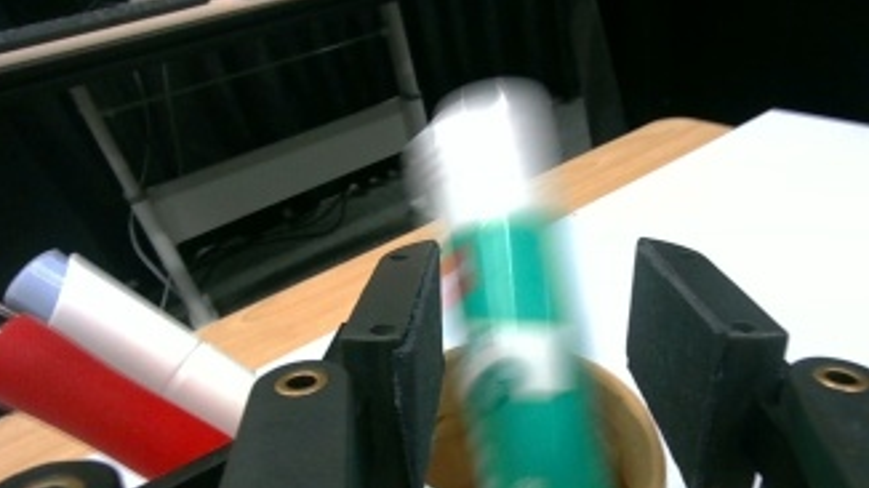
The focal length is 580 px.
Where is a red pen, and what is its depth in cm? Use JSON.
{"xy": [9, 358], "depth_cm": 7.9}
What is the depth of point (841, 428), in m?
0.06
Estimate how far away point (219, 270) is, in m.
1.85
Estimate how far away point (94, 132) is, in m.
1.25
